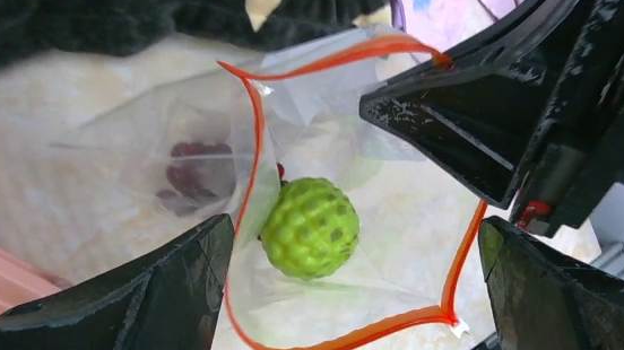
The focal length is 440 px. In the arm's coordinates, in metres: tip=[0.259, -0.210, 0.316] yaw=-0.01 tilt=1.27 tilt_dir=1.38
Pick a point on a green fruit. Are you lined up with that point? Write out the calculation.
Green fruit: at (309, 236)
Going straight down, the gripper lands at: (190, 291)
Error right in the image ≈ 0.051 m
Error up in the image ≈ 0.031 m
Image right, in the arm's axes = (cos(yaw), sin(yaw)) = (cos(-0.01), sin(-0.01)) = (1.000, -0.010)
Image up, in the arm's axes = (-sin(yaw), cos(yaw)) = (0.010, 1.000)
Move = error right × image right + error up × image up = 0.051 × (1.000, -0.010) + 0.031 × (0.010, 1.000) = (0.051, 0.030) m
New position = tip + move = (0.259, -0.210) + (0.051, 0.030) = (0.310, -0.180) m
Length of the move = √(0.051² + 0.030²) = 0.059 m
Lined up (within 0.02 m)? 0.059 ≥ 0.02, so no
